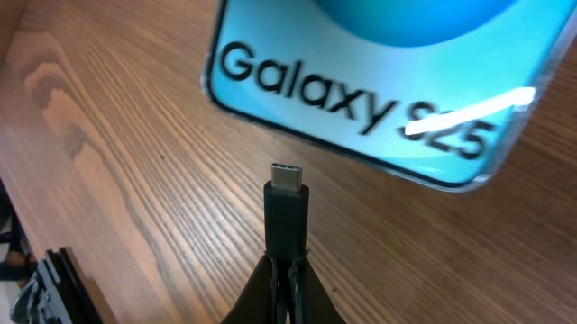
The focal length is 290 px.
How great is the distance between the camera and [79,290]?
12.39 inches

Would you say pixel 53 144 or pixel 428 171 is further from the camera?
pixel 53 144

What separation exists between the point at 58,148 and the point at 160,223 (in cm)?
22.6

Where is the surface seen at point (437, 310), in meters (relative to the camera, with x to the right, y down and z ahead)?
(0.085, 0.084, 0.163)

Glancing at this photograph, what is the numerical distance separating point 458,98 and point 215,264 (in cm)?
22.4

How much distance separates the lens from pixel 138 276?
0.922ft

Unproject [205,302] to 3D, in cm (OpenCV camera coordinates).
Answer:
(-6.7, 11.7, 24.0)

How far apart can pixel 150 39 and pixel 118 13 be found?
0.265ft

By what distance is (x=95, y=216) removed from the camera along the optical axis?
0.33 m

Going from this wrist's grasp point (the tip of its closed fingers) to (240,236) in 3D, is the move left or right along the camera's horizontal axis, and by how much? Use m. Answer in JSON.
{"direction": "left", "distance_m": 0.036}

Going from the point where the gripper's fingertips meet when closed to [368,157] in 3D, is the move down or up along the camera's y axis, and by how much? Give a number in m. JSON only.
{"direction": "up", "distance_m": 0.036}

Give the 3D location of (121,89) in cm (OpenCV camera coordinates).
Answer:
(-18.7, -8.2, 33.1)

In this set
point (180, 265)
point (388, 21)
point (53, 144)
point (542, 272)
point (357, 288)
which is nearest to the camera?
point (388, 21)

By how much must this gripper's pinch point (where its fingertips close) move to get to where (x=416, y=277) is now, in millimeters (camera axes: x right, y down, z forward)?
(76, 33, 75)

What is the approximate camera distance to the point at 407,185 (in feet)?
0.58

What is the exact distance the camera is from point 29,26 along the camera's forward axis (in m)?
0.47

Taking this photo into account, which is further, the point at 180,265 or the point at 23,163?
the point at 23,163

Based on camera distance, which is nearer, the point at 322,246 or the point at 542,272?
the point at 542,272

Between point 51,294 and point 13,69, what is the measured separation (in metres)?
0.40

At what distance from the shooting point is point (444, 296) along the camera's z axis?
0.16 m

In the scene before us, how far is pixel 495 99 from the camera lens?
61 millimetres

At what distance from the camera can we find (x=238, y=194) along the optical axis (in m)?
0.24

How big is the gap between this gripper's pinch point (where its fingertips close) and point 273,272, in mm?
17

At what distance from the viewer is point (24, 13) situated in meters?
0.49

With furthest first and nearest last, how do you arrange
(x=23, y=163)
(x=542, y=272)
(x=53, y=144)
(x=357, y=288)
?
(x=23, y=163), (x=53, y=144), (x=357, y=288), (x=542, y=272)

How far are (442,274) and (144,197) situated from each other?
263 mm

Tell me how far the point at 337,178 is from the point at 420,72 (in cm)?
14.0
